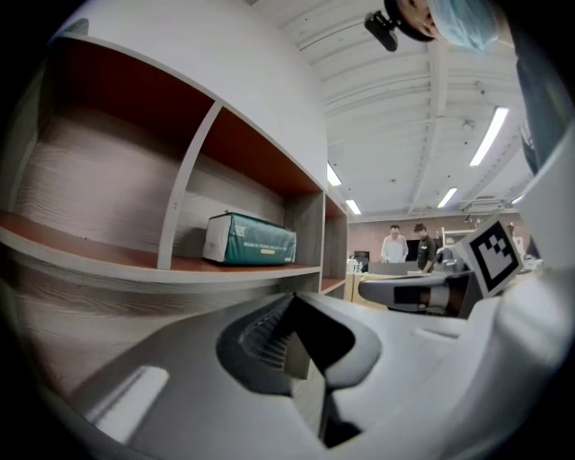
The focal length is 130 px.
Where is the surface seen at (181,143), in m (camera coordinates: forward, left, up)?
(0.191, 0.202, 0.161)

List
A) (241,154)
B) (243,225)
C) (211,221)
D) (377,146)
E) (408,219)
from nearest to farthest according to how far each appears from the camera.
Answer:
(243,225) < (211,221) < (241,154) < (377,146) < (408,219)

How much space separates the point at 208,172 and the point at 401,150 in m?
2.763

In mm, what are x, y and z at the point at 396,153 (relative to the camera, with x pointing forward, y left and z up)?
(1768, -1841, 1284)

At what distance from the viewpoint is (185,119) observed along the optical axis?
0.142 meters

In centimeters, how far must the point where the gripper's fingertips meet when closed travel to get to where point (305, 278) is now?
24.0

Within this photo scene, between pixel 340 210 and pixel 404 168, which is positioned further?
pixel 404 168

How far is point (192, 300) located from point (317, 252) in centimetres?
28.8

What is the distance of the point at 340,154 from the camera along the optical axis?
2127mm

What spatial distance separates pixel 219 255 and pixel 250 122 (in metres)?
0.198

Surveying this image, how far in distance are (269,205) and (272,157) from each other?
158mm

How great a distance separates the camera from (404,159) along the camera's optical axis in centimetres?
183.0

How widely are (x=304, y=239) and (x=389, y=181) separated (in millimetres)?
3300

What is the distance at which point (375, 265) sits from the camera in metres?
2.119

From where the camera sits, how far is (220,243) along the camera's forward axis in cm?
17.7

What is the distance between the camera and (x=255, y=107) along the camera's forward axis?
0.336 m

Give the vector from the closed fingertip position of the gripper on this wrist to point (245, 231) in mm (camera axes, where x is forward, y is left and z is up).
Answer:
(81, 70, 49)

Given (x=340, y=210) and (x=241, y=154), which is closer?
(x=241, y=154)

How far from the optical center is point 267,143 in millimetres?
205

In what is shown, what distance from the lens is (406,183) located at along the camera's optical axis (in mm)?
2444

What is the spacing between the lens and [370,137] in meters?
1.642

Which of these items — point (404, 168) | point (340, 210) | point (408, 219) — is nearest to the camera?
point (340, 210)

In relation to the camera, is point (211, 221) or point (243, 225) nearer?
point (243, 225)

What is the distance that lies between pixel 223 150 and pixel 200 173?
6.5 cm

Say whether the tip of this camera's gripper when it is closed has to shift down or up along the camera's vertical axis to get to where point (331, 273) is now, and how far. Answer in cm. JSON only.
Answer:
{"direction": "down", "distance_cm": 13.7}

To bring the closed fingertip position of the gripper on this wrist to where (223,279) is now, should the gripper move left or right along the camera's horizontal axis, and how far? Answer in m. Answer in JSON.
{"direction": "left", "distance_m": 0.078}

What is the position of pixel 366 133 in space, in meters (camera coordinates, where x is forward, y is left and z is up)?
(1.588, -1.137, 1.398)
